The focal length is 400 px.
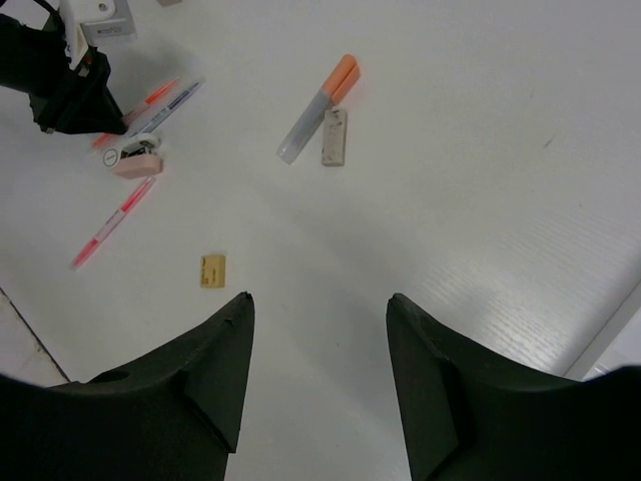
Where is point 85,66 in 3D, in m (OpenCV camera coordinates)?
(-0.222, -0.164, 0.357)

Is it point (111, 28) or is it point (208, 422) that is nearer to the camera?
point (208, 422)

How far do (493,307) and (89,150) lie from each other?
1.634 feet

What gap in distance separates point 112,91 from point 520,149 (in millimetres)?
479

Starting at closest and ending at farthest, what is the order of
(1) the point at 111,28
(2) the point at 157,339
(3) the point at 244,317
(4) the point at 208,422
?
(4) the point at 208,422
(3) the point at 244,317
(1) the point at 111,28
(2) the point at 157,339

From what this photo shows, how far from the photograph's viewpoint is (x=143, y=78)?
18.96 inches

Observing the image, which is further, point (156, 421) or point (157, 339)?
point (157, 339)

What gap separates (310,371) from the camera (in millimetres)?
356

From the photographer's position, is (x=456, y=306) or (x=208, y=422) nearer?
(x=208, y=422)

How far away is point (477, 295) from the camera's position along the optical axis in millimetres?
321

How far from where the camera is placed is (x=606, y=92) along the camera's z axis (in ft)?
1.026

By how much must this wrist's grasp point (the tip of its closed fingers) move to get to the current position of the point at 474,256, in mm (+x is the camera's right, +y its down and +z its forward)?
(124, -13, 177)

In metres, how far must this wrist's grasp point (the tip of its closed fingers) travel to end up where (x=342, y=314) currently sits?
0.211

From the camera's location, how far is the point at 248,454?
1.190 ft

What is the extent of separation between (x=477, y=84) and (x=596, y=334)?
22.6cm

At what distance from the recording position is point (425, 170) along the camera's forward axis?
1.150ft

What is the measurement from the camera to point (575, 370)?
285 mm

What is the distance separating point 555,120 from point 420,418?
312 millimetres

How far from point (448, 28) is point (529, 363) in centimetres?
30.3

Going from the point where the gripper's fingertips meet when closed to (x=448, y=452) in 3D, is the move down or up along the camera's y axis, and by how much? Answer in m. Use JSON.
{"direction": "down", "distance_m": 0.020}

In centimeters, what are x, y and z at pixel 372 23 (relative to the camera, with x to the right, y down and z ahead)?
(4.4, -22.2, 39.1)

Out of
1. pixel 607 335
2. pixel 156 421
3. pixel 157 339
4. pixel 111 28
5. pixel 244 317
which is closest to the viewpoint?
pixel 156 421

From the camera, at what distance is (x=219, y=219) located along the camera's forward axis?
16.26 inches

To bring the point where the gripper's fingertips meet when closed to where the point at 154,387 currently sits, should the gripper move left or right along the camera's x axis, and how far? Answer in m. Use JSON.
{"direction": "left", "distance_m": 0.026}

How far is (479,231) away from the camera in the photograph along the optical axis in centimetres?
32.8

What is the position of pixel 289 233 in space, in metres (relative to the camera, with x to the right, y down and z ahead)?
(-0.037, -0.011, 0.384)

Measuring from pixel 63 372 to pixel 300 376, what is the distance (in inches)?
11.68
